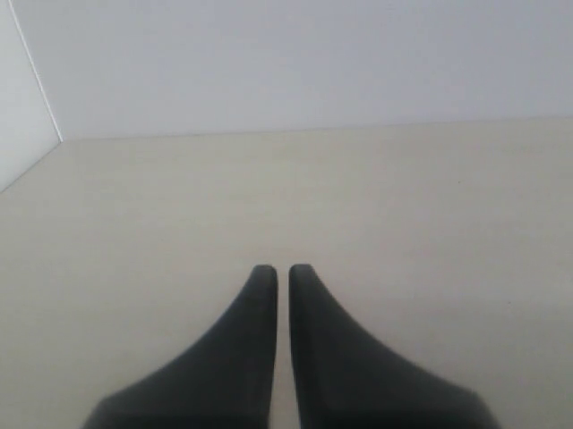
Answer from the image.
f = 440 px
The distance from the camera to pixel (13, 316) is 394 millimeters.
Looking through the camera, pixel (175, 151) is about 676 millimeters away.
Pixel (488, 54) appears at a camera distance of 612 millimeters.
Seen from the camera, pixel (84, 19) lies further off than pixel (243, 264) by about 203 millimeters.
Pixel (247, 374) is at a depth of 65 millimeters.
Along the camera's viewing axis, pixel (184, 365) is 68 millimeters out.
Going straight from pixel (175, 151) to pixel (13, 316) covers 339 millimeters.
